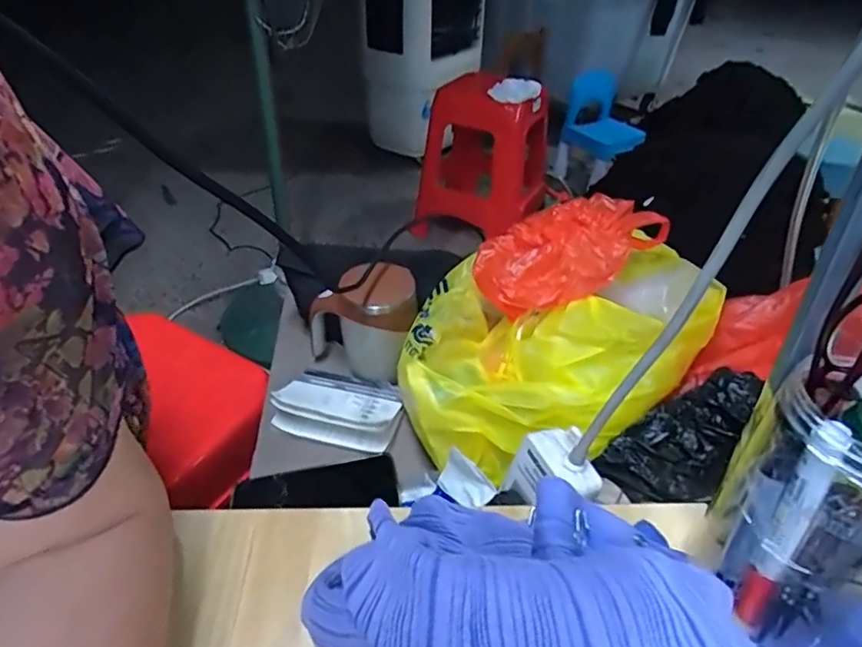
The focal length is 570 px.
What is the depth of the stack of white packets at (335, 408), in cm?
68.0
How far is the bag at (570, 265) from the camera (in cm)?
64.6
